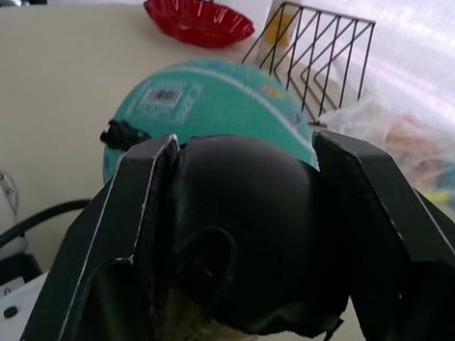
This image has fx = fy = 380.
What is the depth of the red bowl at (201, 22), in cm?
79.1
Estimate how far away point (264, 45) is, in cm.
74.6
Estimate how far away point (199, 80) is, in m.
0.264
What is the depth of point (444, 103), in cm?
73.6
